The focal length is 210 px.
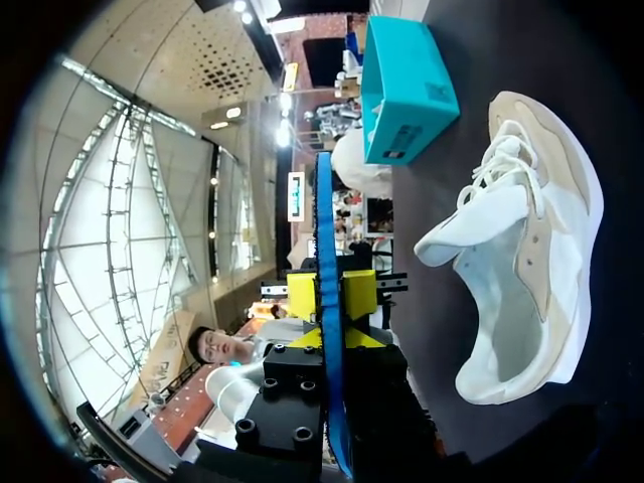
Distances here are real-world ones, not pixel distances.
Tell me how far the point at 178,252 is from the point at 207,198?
6.618 feet

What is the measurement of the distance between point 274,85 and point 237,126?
175.4cm

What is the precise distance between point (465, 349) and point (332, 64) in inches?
254.59

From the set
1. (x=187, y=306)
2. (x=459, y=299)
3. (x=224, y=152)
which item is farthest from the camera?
(x=224, y=152)

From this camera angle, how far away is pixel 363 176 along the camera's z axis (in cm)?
112.2

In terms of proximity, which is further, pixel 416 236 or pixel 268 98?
pixel 268 98

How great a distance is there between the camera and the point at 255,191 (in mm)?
6600

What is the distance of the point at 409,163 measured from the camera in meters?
0.59

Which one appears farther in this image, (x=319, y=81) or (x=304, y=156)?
(x=304, y=156)

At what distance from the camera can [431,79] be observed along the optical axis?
0.26 meters

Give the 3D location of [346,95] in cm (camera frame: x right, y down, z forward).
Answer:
(25.6, -375.6, 424.2)

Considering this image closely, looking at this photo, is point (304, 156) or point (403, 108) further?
point (304, 156)

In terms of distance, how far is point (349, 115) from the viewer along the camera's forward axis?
3.82 meters

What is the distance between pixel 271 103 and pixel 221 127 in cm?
175.9

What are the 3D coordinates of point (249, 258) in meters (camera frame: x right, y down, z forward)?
(-3.080, 0.374, 7.048)

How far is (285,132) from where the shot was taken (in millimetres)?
6122

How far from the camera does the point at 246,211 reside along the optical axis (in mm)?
6657

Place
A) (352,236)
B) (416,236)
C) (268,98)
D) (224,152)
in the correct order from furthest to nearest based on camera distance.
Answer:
(224,152), (268,98), (352,236), (416,236)

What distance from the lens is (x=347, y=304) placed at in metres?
0.13

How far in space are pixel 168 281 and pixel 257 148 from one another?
4870 mm

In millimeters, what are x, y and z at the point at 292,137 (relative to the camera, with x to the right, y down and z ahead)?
(-1456, -3652, 6252)

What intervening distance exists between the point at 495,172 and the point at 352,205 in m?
2.73

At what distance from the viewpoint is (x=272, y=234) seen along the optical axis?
723.6 centimetres
